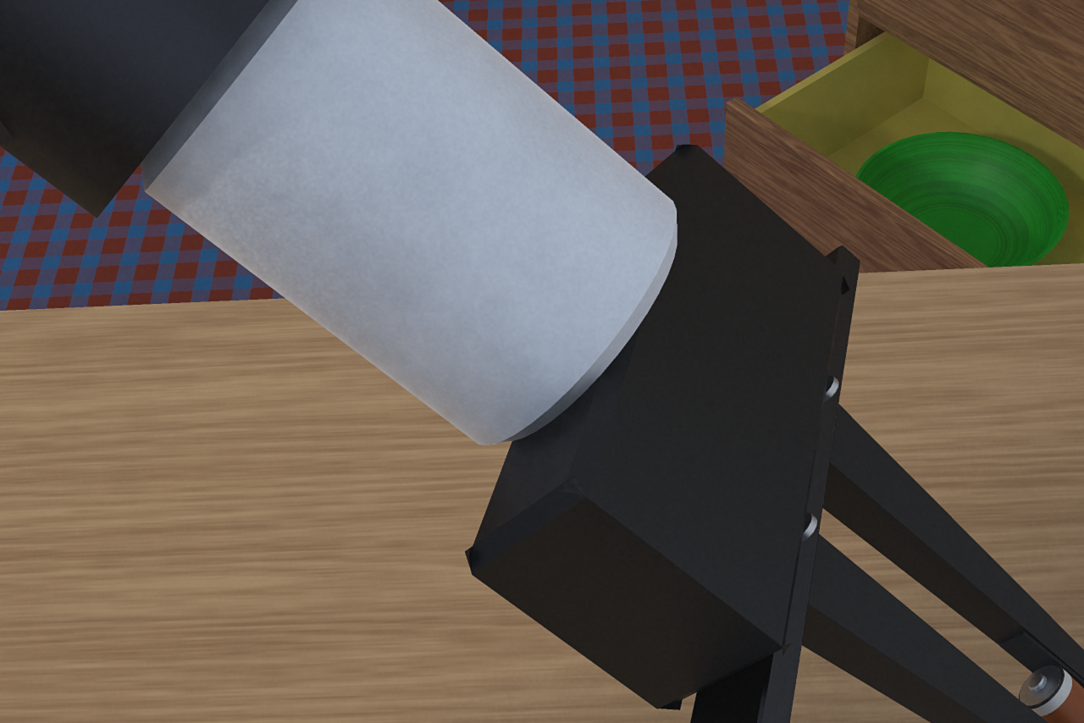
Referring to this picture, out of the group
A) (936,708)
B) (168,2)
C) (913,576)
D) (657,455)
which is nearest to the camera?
(168,2)

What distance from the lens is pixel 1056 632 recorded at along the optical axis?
0.293 metres

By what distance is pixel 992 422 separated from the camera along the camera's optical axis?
49.2 cm

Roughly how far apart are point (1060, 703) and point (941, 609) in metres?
0.168

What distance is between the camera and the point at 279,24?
0.210 meters

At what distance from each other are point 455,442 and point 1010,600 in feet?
0.798

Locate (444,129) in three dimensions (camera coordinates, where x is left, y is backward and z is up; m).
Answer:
(0.014, -0.218, 0.033)

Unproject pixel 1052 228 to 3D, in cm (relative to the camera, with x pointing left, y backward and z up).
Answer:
(-44.0, -131.6, 11.5)

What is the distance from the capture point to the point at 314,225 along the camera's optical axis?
0.219m

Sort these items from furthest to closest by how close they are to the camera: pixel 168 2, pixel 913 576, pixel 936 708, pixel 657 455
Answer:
pixel 913 576 → pixel 936 708 → pixel 657 455 → pixel 168 2

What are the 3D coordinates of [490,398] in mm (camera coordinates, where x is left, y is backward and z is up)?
(8, -232, -6)

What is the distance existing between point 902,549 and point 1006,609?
0.079 feet

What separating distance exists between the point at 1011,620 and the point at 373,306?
140 mm

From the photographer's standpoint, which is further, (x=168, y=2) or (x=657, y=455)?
(x=657, y=455)

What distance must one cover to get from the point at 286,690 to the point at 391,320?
0.244 m

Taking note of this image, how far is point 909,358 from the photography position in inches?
20.17

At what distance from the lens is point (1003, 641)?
11.39 inches

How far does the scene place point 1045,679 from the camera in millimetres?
285

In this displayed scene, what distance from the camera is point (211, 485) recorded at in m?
0.494

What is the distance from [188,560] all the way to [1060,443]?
0.910ft

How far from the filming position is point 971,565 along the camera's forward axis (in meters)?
0.285

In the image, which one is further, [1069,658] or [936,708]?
[1069,658]

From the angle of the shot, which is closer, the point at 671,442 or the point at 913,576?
the point at 671,442
